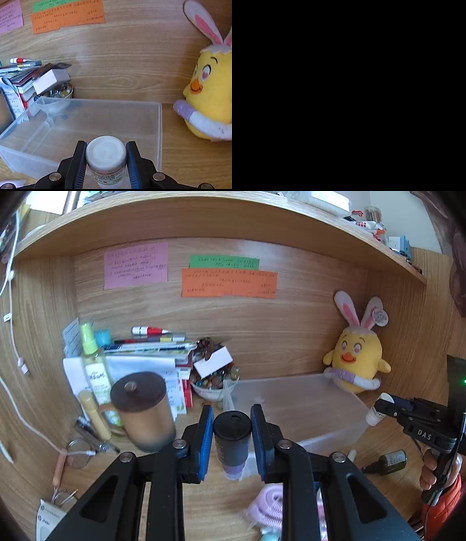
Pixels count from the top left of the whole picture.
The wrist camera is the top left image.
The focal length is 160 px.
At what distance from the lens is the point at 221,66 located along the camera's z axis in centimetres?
21.7

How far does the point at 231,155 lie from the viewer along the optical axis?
23.2cm

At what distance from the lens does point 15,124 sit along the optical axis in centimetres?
25.1

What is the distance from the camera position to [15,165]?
0.717 ft

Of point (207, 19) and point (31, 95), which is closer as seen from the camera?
point (207, 19)

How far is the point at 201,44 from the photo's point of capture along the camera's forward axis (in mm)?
321

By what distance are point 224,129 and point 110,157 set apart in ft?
0.64

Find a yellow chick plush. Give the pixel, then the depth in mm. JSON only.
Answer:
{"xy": [220, 95], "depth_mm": 215}

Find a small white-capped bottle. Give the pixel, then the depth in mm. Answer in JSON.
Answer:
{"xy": [106, 161], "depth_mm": 100}

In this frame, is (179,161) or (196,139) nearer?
(179,161)

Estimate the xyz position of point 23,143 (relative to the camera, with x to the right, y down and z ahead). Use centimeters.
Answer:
(-18.1, 9.4, 26.8)

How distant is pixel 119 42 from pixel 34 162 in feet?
1.00

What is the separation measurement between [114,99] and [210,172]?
297 millimetres

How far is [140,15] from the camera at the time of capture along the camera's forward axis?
1.063 ft

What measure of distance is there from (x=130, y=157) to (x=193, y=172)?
0.631 feet

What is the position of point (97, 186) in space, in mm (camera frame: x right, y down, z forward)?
(-22, 119, 182)

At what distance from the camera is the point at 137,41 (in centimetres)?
35.4

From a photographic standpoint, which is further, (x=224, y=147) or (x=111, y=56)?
(x=111, y=56)

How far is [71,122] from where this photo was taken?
349 millimetres
